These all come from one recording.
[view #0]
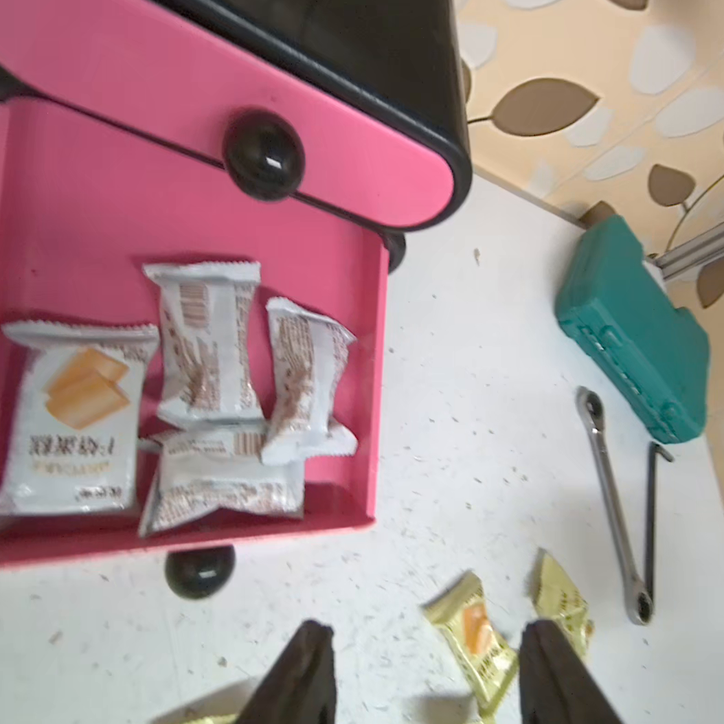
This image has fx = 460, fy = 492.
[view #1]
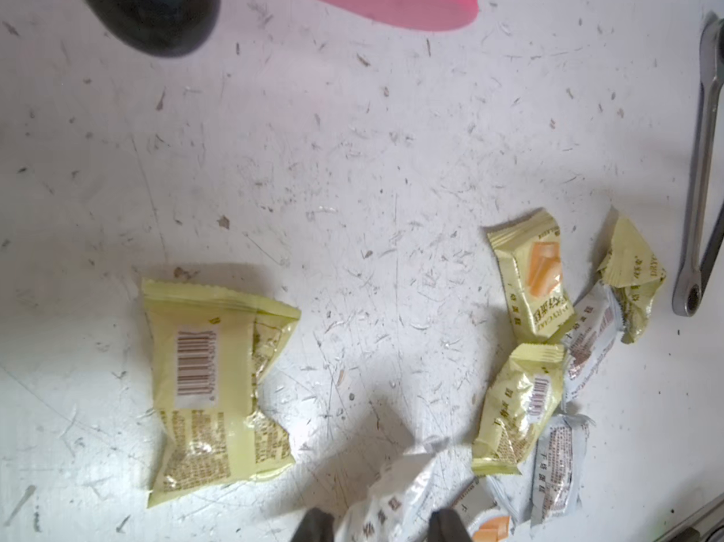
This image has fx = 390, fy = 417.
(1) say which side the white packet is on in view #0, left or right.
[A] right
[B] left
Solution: B
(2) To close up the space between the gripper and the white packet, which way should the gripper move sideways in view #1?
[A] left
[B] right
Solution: B
